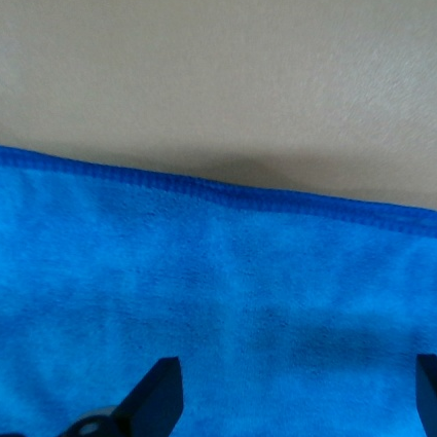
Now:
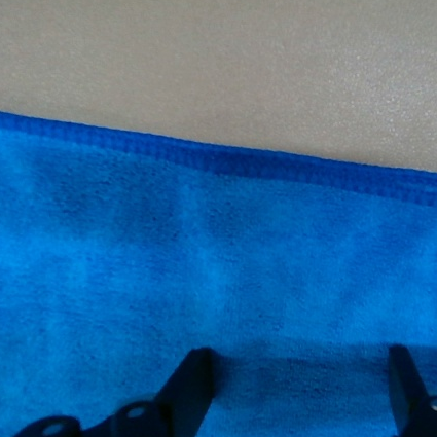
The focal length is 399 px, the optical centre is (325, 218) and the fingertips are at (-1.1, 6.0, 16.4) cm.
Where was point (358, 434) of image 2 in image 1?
[346, 407]
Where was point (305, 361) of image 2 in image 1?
[305, 350]
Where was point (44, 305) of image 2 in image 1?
[103, 307]
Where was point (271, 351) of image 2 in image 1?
[279, 342]
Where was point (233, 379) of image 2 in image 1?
[249, 364]
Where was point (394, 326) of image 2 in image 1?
[374, 323]
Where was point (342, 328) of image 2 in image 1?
[334, 325]
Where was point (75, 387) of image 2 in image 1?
[126, 369]
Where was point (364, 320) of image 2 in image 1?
[351, 318]
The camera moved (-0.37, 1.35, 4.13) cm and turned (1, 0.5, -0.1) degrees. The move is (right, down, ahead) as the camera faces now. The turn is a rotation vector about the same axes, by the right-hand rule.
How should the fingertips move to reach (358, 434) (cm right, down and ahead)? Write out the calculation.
Match in image 1: (346, 407)
Lens distortion: small
Corrected for the turn = (346, 407) rotated by (-1, -0.5, 0.1) degrees = (342, 416)
Disparity in y = 416 - 434 = -18 px
Pixels from centre = 416 - 218 = 198 px
Depth = (focal length · move down - pixels from centre · move ahead) / disparity = (399 · 1.35 - 198 · 4.13) / (-18) = (538.65 - 817.74) / (-18) = -279.09 / (-18) = 15.5 cm
Right of the camera = (x - centre x) · depth / focal length = (358 - 325) · 15.5 / 399 = 1.3 cm
Down from the camera = (y - centre y) · depth / focal length = (434 - 218) · 15.5 / 399 = 8.4 cm
From the fingertips = (right, down, depth) - fingertips = (1.3, 8.4, 15.5) - (-1.1, 6.0, 16.4) = (2.4, 2.4, -0.9) cm
Would the fingertips close on that exact spot? no
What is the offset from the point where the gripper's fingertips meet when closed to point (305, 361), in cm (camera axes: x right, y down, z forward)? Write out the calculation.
Match in image 1: (305, 350)
Lens distortion: small
Corrected for the turn = (305, 350) rotated by (-1, -0.5, 0.1) degrees = (301, 358)
Disparity in x = 301 - 305 = -4 px, too small to triangulate
Depth ≈ 14.7 cm
Right of the camera = (x - centre x) · depth / focal length = (305 - 325) · 14.7 / 399 = -0.7 cm
Down from the camera = (y - centre y) · depth / focal length = (361 - 218) · 14.7 / 399 = 5.3 cm
From the fingertips = (right, down, depth) - fingertips = (-0.7, 5.3, 14.7) - (-1.1, 6.0, 16.4) = (0.4, -0.7, -1.7) cm
Would the fingertips close on that exact spot? yes
